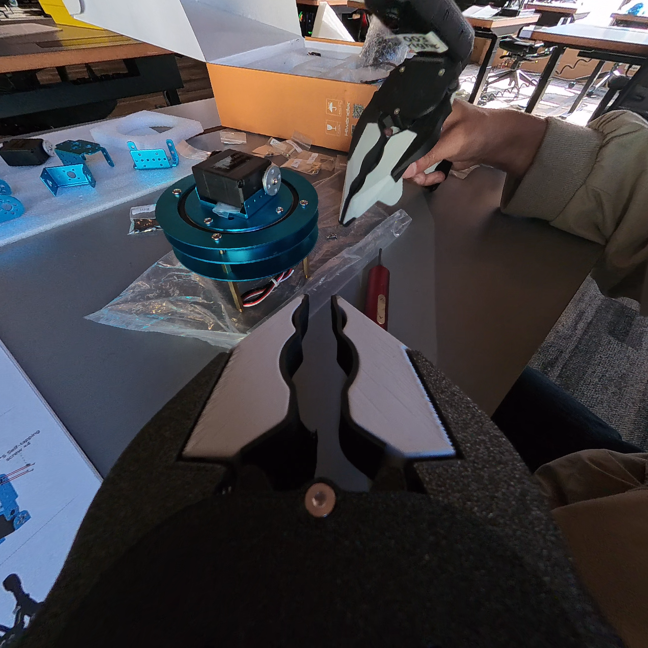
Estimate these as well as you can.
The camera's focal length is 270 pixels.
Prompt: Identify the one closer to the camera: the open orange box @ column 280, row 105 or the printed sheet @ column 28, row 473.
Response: printed sheet

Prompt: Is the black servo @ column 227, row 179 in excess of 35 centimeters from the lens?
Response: no

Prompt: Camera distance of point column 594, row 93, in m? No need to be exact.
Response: 3.41

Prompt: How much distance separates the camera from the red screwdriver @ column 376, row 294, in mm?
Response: 231

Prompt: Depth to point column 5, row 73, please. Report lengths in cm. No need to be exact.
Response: 82

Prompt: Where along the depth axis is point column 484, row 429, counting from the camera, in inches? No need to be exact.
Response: 3

